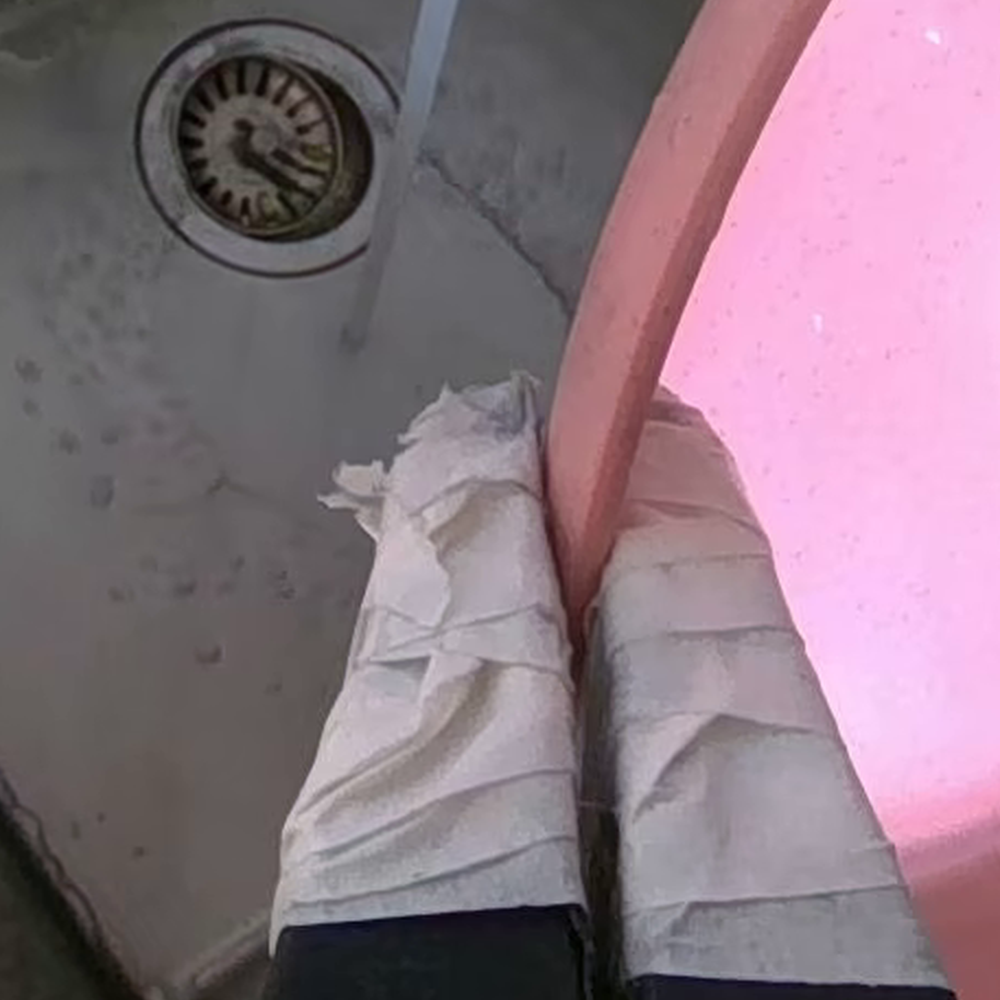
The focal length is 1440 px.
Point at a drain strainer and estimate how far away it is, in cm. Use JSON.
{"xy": [263, 106], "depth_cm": 59.5}
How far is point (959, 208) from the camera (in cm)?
15.3
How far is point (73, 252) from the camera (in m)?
0.558
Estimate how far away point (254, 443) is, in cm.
55.7
